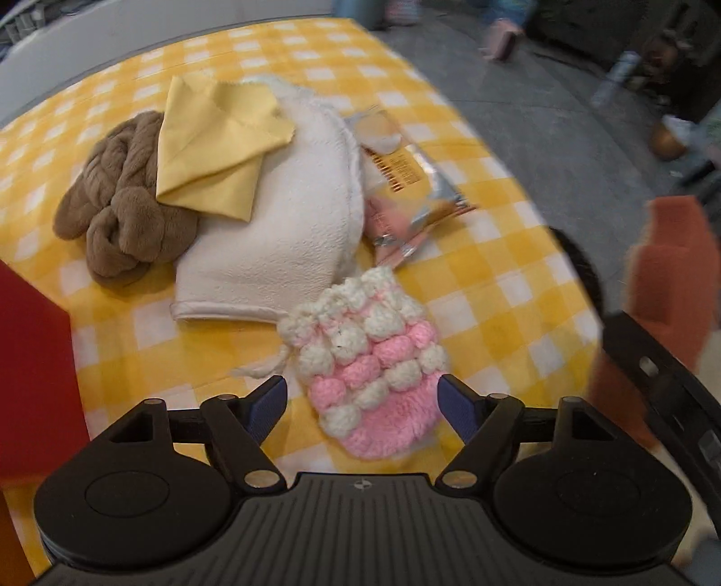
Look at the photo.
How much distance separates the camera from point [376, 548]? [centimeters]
4.5 centimeters or so.
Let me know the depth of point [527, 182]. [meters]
Approximately 0.865 meters.
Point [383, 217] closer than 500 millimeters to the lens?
yep
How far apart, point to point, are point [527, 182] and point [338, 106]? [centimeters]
Straight line: 80.3 centimeters.
